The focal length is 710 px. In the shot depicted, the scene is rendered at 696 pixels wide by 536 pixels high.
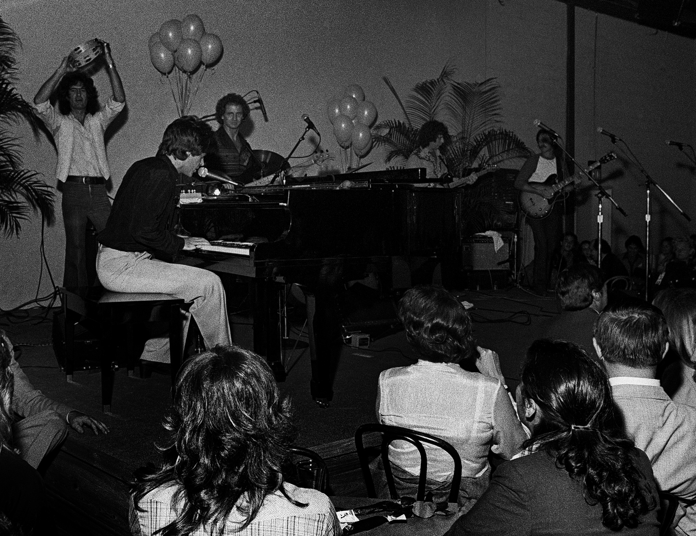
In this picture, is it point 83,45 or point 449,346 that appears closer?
point 449,346

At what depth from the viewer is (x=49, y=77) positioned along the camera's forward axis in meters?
5.98

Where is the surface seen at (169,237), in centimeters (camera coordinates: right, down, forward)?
(-91, -16, 363)

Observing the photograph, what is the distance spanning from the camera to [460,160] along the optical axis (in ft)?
29.9

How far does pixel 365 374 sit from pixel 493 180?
5881mm

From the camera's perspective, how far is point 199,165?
3826 mm

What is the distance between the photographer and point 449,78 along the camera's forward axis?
9.70 meters

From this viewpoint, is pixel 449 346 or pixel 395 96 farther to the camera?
pixel 395 96

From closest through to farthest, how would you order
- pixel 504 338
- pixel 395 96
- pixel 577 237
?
pixel 504 338 → pixel 395 96 → pixel 577 237

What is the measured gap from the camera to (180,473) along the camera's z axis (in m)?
1.40

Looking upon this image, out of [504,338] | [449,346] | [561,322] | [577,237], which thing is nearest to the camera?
[449,346]

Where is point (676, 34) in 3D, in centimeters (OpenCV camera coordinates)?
(600, -428, 1300)

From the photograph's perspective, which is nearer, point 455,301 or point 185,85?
point 455,301

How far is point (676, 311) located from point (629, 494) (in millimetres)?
1247

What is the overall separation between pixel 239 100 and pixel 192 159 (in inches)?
126

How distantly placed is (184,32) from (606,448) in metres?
6.30

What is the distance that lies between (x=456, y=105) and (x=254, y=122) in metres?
3.29

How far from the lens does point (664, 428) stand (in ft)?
6.23

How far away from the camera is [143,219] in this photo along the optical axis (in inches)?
140

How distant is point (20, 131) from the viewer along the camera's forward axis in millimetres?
6230

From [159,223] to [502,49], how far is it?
800 cm

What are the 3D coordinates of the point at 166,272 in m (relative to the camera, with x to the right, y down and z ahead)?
(-0.91, 0.02, 3.57)

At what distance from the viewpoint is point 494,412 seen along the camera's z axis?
210 centimetres
